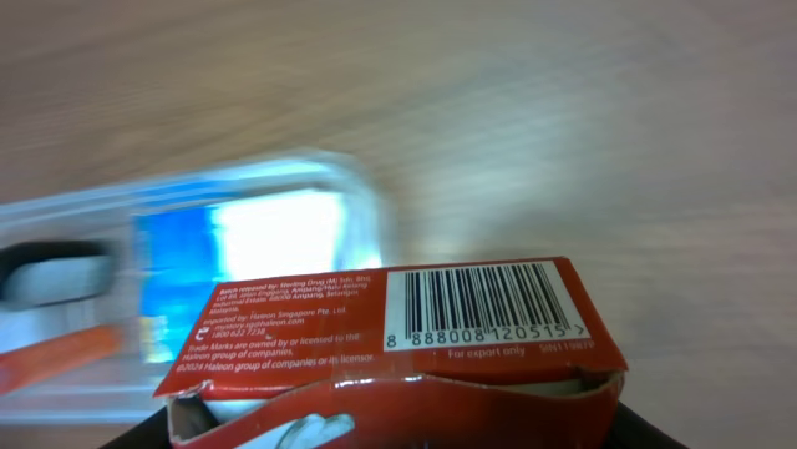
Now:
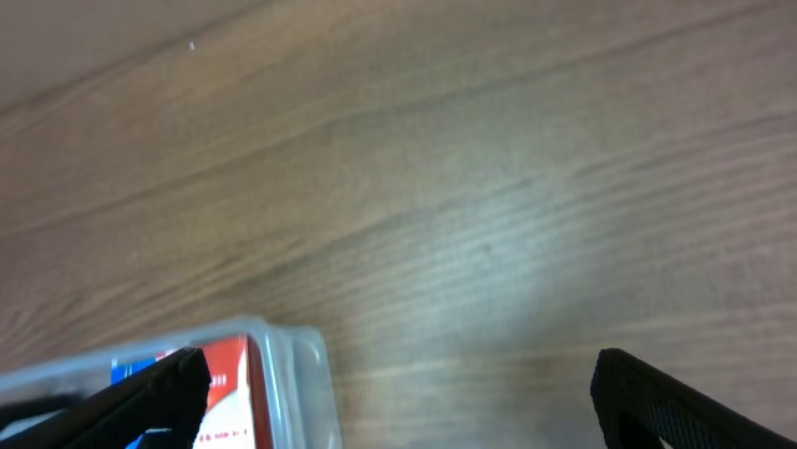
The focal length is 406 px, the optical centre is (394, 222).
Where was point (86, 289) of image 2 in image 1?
[117, 132]
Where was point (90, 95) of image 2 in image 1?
out of view
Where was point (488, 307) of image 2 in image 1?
[593, 187]
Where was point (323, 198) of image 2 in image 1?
[404, 45]
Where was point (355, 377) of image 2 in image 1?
[425, 250]
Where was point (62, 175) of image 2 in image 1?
out of view
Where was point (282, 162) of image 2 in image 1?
out of view
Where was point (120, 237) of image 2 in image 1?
[154, 75]
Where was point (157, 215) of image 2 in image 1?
[198, 51]
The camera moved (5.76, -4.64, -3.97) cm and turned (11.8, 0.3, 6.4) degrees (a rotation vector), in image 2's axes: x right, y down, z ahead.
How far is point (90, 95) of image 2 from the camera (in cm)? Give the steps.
Same point in image 1: out of view, so can't triangulate
Depth by eye ≈ 46.2 cm
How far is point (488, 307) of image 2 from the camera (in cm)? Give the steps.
Same point in image 1: (593, 187)
Lens distortion: small
Corrected for the turn = (593, 187) rotated by (-11.8, -0.3, -6.4) degrees = (590, 249)
Parallax in x = 590 − 488 = 102 px
Pixels from centre = 590 − 394 = 196 px
Depth = (focal length × move right − pixels from centre × move ahead) / parallax = (406 × 5.76 − 196 × (-3.97)) / 102 = (2338.56 − (-778.12)) / 102 = 3116.68 / 102 = 30.6 cm
